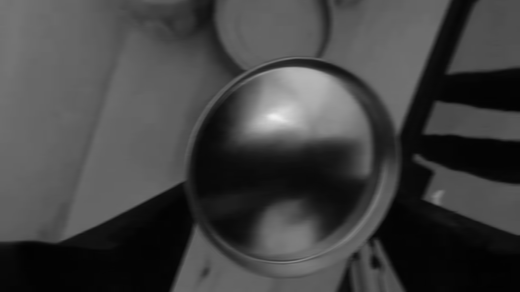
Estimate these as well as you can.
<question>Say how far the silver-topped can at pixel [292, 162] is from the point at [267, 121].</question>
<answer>0.015 metres.</answer>
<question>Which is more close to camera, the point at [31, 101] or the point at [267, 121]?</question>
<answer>The point at [267, 121].</answer>
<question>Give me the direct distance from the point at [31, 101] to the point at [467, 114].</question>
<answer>0.293 metres.</answer>
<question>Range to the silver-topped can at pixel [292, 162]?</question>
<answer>0.082 metres.</answer>
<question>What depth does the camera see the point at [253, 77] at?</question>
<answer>0.078 metres.</answer>
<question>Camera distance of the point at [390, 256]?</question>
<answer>0.089 metres.</answer>
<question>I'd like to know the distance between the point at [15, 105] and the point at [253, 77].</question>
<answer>0.136 metres.</answer>
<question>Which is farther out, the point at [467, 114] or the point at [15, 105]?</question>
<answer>The point at [467, 114].</answer>
